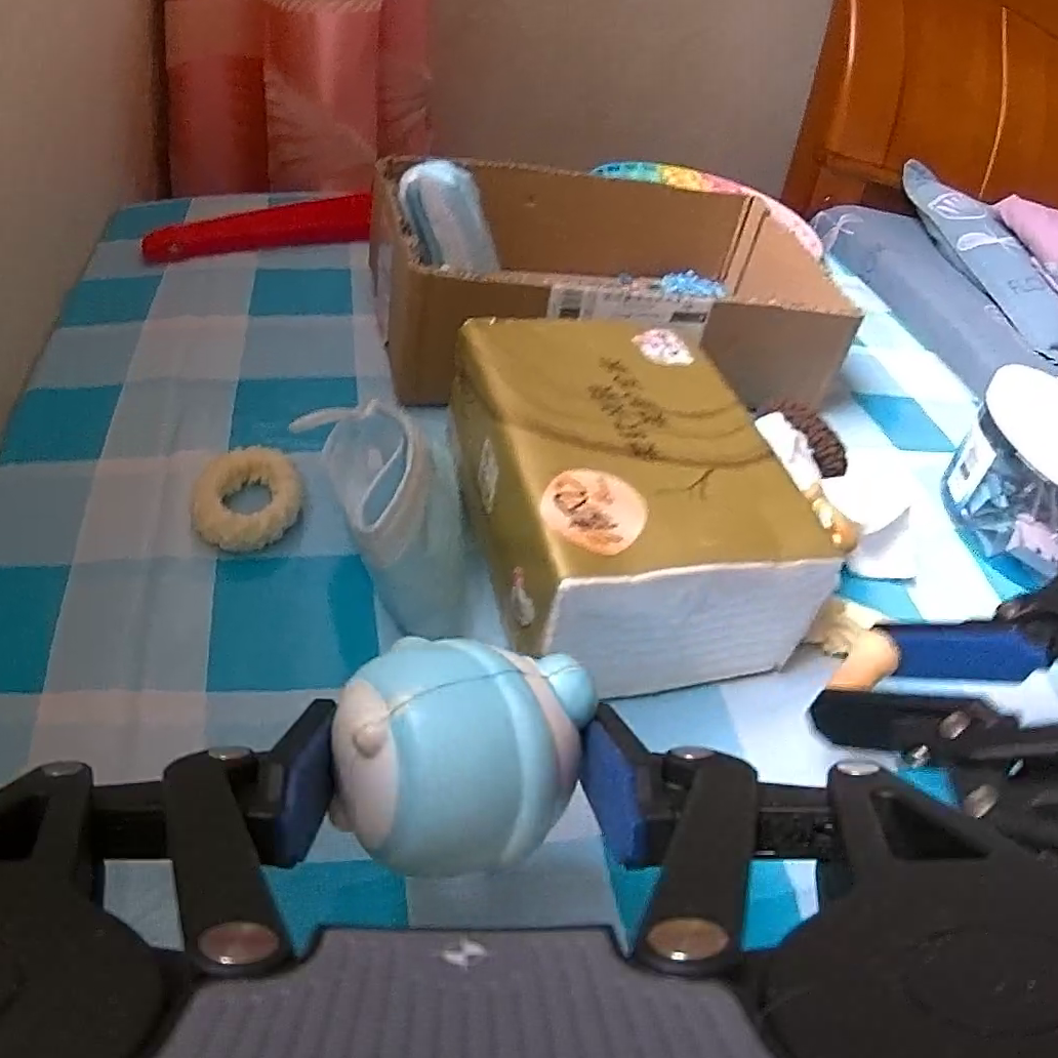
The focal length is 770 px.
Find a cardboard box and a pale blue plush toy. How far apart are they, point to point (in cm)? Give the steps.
Cardboard box: pixel (781, 331), depth ≈ 32.9 cm
Pale blue plush toy: pixel (457, 738), depth ≈ 11.8 cm
Difference across the image ≈ 19.8 cm
Depth difference = 32.9 - 11.8 = 21.1 cm
Total distance = sqrt(difference across the image^2 + depth difference^2) = sqrt(19.8^2 + 21.1^2) = 28.9 cm
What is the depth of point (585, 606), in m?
0.199
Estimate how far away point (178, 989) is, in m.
0.054
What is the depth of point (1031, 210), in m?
0.825
